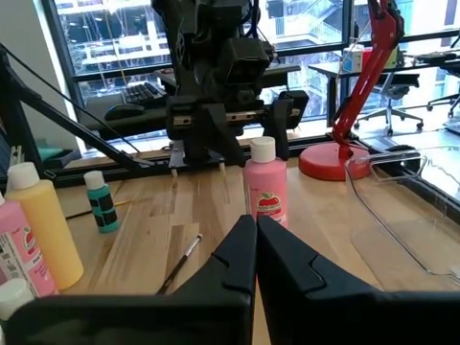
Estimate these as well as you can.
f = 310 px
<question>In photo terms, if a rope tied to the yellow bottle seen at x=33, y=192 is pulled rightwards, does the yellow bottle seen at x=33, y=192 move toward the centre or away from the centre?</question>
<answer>toward the centre</answer>
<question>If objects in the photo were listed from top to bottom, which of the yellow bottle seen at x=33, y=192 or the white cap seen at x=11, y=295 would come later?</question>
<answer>the white cap</answer>
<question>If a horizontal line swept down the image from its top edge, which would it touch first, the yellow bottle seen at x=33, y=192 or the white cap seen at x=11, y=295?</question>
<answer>the yellow bottle</answer>
